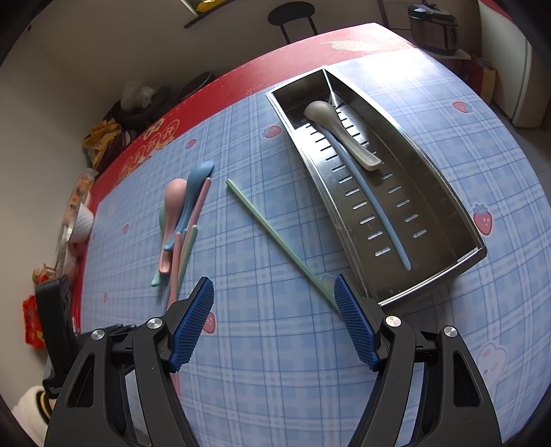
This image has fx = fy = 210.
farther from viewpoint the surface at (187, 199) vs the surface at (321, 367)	the surface at (187, 199)
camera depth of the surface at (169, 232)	27.1 centimetres
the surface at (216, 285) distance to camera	21.8 centimetres
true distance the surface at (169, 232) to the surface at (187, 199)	5.3 centimetres
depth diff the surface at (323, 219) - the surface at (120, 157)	-42.2 centimetres
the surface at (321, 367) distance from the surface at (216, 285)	13.5 centimetres
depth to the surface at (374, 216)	16.9 centimetres
